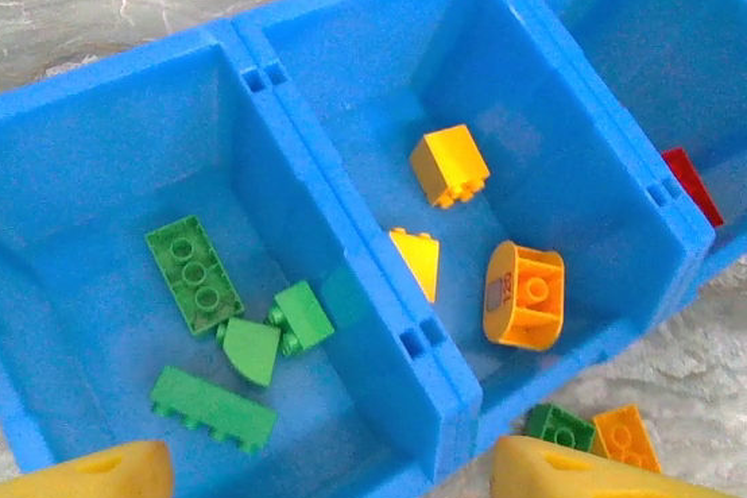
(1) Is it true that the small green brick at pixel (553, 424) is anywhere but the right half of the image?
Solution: No
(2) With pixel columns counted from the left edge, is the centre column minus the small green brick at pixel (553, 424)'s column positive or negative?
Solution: Negative
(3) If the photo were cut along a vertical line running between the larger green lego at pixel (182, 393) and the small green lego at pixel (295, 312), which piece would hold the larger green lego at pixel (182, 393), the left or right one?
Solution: Left
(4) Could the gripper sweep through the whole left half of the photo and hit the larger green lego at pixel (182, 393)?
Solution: Yes
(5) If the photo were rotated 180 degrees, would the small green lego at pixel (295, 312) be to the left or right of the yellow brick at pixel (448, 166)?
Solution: Right
